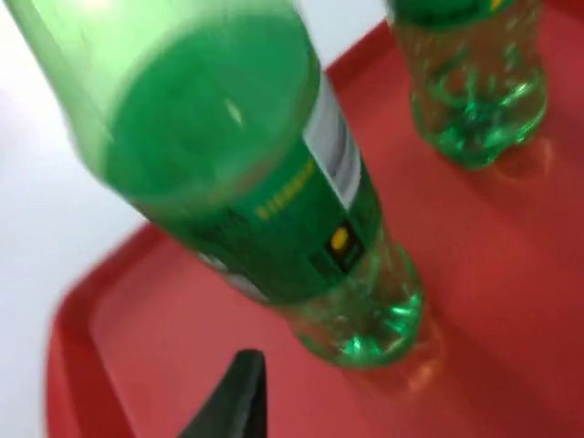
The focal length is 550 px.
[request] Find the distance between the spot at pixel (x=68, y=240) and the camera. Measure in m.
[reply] 0.388 meters
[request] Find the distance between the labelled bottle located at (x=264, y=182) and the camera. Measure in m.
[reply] 0.136 meters
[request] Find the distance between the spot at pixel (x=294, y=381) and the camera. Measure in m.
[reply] 0.274 meters
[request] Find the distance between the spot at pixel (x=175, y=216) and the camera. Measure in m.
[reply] 0.137 meters
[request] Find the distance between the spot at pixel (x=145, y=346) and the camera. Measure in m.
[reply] 0.318 meters
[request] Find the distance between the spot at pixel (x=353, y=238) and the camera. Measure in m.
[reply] 0.174 meters
